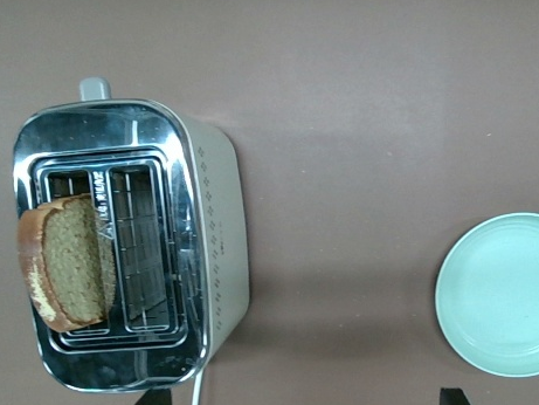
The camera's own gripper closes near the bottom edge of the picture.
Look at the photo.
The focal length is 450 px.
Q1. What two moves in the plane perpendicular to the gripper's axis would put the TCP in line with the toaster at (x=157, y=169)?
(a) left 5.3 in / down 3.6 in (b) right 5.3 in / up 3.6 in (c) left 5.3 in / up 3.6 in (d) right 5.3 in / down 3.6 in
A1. c

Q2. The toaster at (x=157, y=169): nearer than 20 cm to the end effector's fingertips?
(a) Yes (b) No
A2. b

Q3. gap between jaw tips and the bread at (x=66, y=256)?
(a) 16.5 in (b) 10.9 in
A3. b

